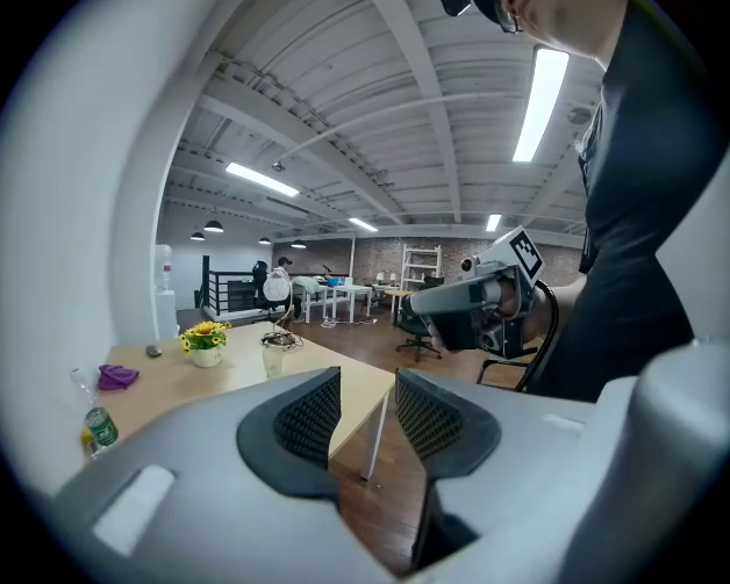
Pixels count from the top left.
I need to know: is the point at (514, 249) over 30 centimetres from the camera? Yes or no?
no
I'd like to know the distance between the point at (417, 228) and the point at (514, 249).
about 504 centimetres
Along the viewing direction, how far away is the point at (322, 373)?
about 9 centimetres
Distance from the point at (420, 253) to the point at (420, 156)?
about 299 centimetres
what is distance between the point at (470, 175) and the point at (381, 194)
about 174 centimetres
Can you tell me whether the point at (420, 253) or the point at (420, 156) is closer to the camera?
the point at (420, 156)
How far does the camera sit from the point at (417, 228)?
about 470 centimetres
